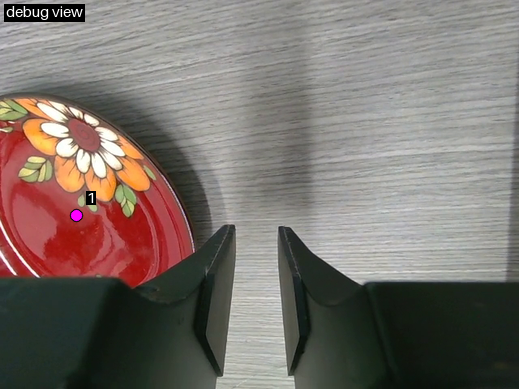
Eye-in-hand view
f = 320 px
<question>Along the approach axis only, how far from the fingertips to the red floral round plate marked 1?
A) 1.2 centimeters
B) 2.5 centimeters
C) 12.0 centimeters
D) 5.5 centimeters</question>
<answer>B) 2.5 centimeters</answer>
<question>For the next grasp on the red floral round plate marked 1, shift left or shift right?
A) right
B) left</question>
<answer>B) left</answer>
